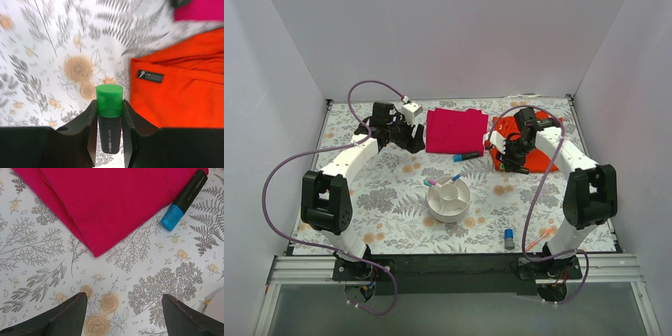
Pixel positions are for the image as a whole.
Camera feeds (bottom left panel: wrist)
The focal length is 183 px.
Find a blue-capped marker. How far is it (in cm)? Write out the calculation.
Location: (184, 194)
Endpoints: (164, 227), (204, 171)
Size in pixels = sqrt((204 - 164)**2 + (227 - 171)**2) = 69 px
Physical size ~ 10.8 cm
Depth = focal length * physical size / size in pixels = 183 * 10.8 / 69 = 28.6 cm
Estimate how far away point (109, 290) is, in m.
0.281
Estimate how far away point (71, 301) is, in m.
0.119
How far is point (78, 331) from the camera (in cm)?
12.6
